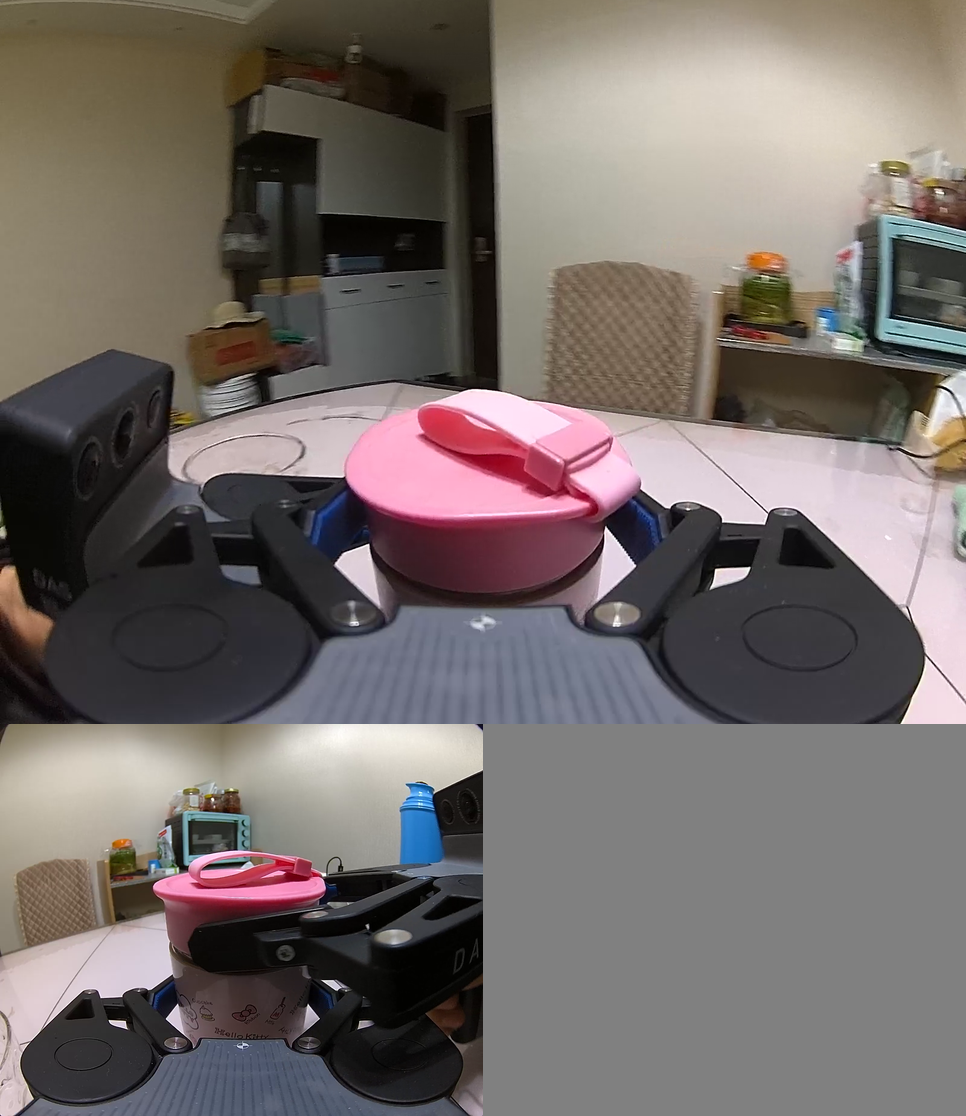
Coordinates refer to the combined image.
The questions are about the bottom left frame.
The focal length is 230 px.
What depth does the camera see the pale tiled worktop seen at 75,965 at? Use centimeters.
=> Approximately 28.1 cm.
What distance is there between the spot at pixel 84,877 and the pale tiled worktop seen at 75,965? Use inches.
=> About 31.6 in apart.
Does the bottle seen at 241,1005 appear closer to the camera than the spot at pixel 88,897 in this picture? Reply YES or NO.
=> YES.
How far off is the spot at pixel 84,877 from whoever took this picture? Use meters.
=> 0.858 m, roughly.
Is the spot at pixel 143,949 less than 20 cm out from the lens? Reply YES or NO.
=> NO.
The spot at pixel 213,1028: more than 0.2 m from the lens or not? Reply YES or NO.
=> NO.
